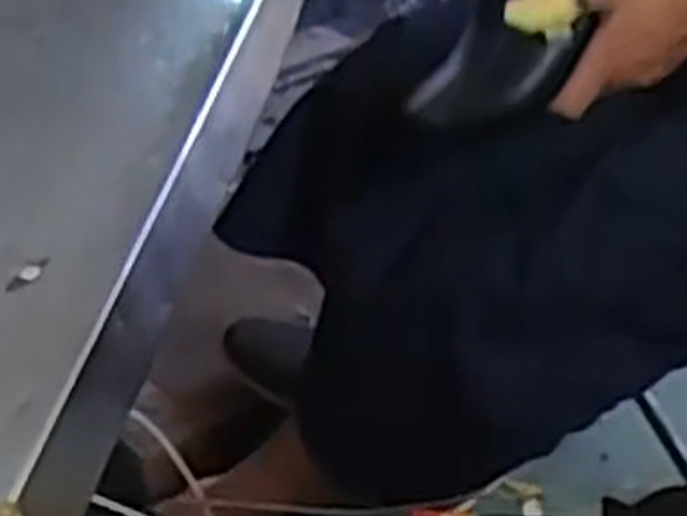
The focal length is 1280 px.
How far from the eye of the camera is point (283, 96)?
2276 millimetres

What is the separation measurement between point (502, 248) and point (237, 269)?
563 mm

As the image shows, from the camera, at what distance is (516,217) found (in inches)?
40.76

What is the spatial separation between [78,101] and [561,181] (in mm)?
397

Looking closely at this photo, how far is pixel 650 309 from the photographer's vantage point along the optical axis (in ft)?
3.28

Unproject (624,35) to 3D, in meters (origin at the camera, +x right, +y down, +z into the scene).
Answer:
(0.205, -0.162, 0.933)

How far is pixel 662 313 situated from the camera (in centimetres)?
99.4

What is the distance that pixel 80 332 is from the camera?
1.839 feet

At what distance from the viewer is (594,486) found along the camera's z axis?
1545 millimetres

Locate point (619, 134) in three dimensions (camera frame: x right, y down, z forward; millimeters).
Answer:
(213, -95, 988)

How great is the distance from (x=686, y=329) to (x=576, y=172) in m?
0.15

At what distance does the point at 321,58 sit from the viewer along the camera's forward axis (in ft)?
7.87

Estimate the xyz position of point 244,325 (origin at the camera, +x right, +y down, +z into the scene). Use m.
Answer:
(-0.118, 0.081, 1.531)

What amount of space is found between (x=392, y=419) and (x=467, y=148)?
23.5 centimetres

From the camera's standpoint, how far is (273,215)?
1.10 m

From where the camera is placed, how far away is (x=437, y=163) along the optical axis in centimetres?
104.9

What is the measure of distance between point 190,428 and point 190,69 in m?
0.81
